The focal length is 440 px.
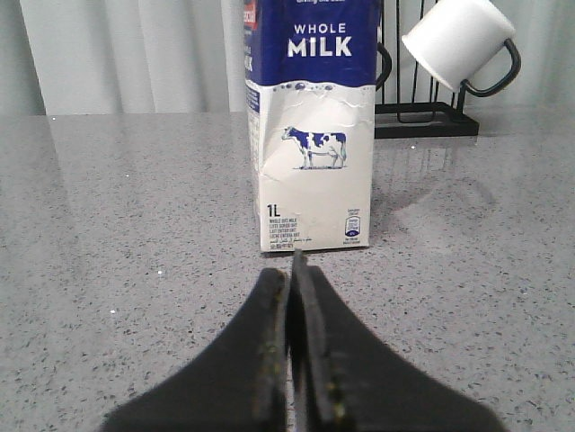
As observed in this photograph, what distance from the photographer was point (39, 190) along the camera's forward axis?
0.420m

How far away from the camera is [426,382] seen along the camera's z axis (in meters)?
0.067

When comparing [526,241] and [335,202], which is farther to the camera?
[526,241]

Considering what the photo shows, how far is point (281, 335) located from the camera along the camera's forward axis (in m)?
0.085

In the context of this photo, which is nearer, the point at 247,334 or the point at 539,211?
the point at 247,334

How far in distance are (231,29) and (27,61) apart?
320mm

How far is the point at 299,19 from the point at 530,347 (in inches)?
8.03

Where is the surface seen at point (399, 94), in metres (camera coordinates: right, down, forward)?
(0.166, -0.153, 0.662)

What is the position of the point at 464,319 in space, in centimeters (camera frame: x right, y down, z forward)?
(9.3, 6.5, 23.6)

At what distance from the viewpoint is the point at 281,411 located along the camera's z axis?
0.216 feet

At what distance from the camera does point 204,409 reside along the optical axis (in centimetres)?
5.9

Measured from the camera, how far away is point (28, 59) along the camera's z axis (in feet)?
2.234

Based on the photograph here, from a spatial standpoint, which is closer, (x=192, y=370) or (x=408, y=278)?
(x=192, y=370)

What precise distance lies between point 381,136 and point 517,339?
13.84 inches

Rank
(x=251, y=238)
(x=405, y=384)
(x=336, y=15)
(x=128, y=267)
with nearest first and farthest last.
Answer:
(x=405, y=384)
(x=336, y=15)
(x=128, y=267)
(x=251, y=238)

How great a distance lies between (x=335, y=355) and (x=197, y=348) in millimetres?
164

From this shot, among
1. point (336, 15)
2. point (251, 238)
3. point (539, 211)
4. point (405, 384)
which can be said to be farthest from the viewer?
point (539, 211)

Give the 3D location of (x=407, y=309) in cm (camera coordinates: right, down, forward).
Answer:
(6.6, 6.2, 24.4)

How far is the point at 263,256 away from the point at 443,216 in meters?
0.149

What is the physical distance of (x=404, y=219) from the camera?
1.127ft

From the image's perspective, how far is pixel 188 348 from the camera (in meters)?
0.221

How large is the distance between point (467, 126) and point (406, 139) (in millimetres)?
76

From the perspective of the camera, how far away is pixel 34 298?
26.3 cm
